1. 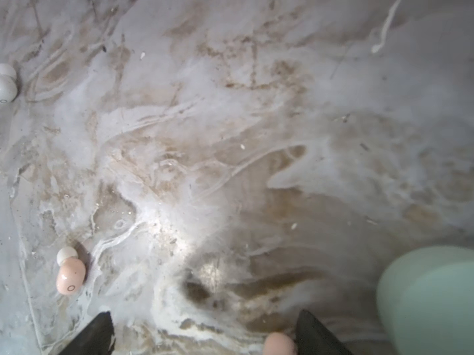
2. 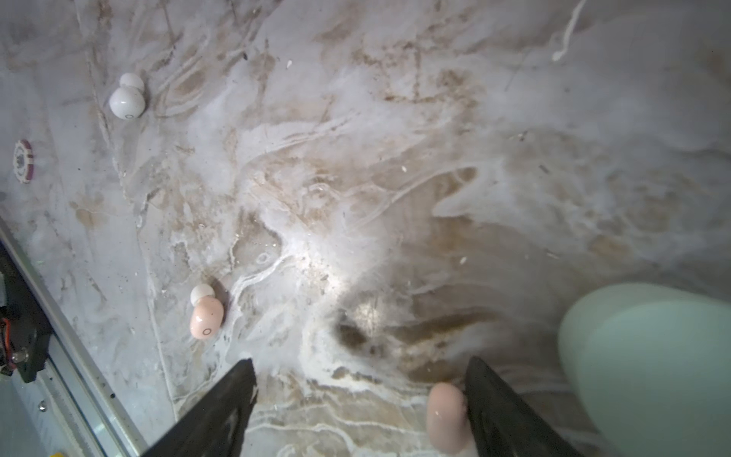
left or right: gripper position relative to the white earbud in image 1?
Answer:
Right
